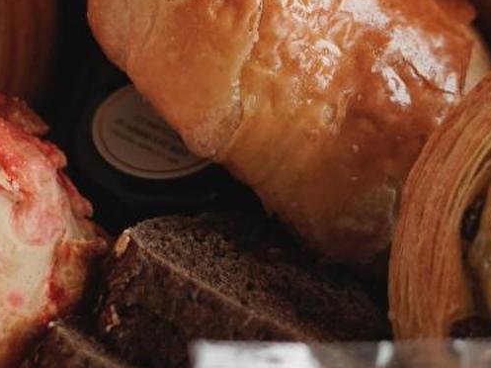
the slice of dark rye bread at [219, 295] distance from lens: 0.540m
